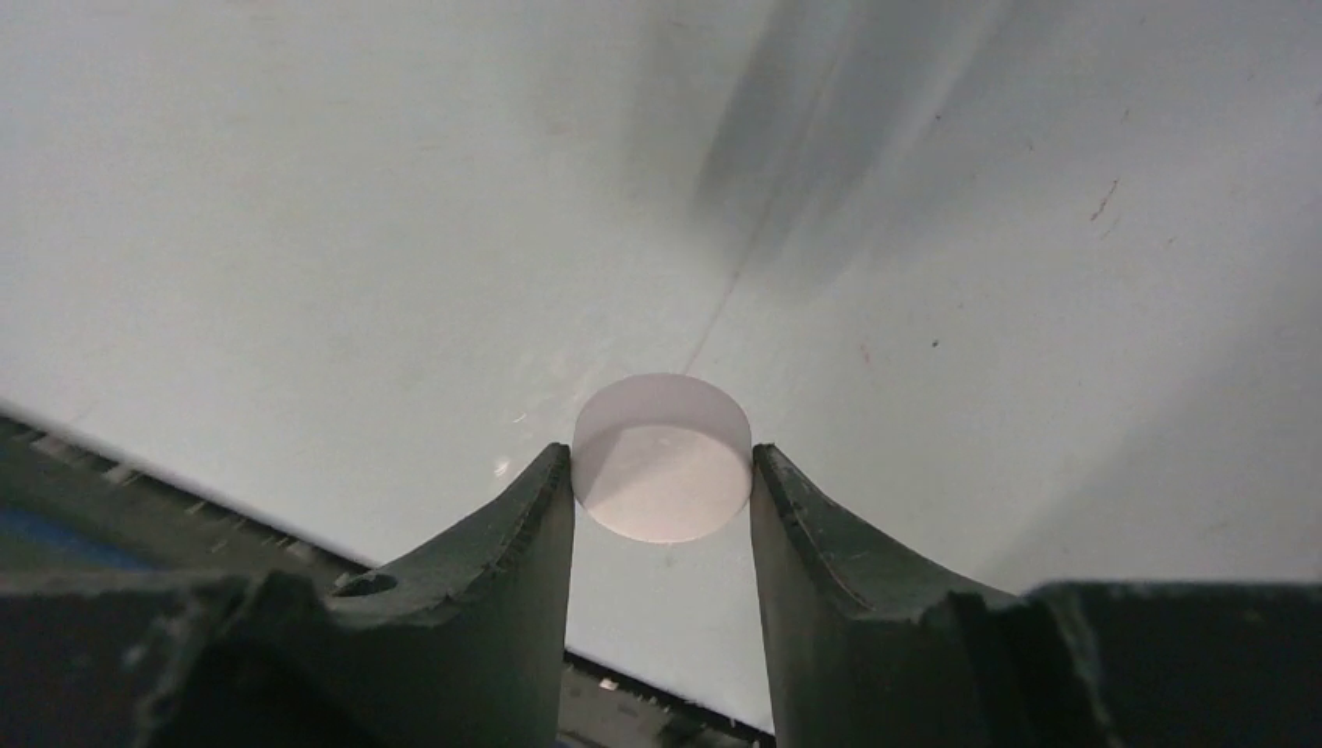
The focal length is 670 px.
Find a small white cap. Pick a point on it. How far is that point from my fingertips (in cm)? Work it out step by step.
Where the fingertips would meet: pixel (663, 456), depth ≈ 14.9 cm
Small white cap: pixel (661, 457), depth ≈ 13.6 cm
Forward = object depth − fingertip depth = 13.6 − 14.9 = -1.3 cm
Right of the fingertips ≈ 0.0 cm
Down from the fingertips ≈ -0.1 cm
Distance = √(forward² + right² + down²) = √((-1.3)² + 0.0² + (-0.1)²) = 1.3 cm
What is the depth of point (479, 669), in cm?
6.7
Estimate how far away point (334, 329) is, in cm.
20.5
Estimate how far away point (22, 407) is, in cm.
25.2
